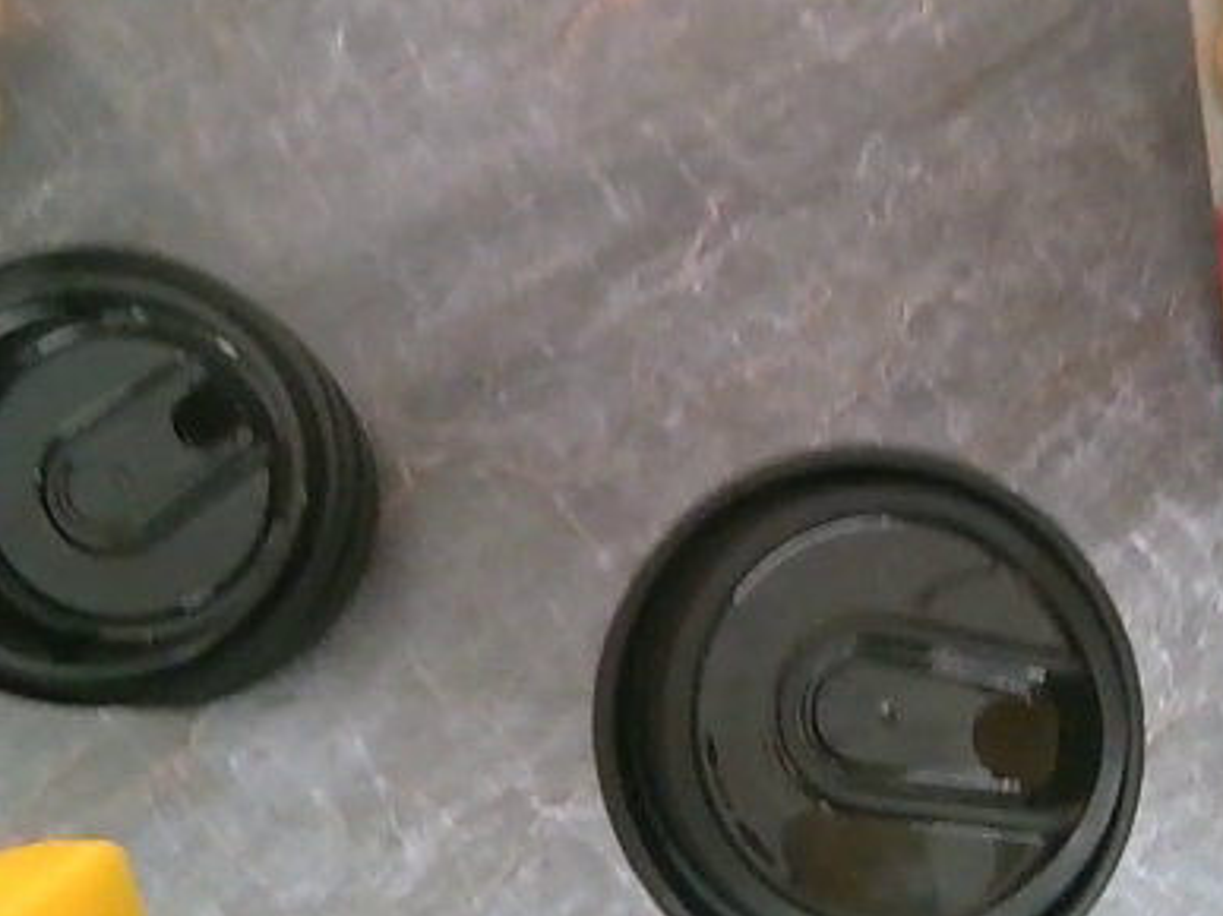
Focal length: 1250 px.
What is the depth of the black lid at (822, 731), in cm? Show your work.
Real size ≈ 8.4 cm
Opposite edges: (598, 731), (1142, 731)
Size in the image = 1142 - 598 = 544 px
Depth = focal length * real size / size in the image = 1250 * 8.4 / 544 = 19.3 cm
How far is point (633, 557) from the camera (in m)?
0.309
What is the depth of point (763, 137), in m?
0.341
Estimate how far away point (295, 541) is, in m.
0.244
